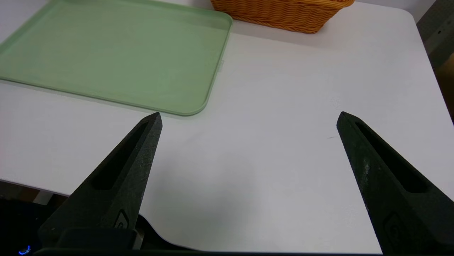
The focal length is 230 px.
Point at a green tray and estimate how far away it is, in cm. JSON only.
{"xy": [128, 52], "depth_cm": 42.0}
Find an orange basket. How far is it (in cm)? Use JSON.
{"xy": [293, 15], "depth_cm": 43.8}
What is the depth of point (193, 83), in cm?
38.9
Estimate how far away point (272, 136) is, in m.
0.346
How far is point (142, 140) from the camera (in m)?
0.095
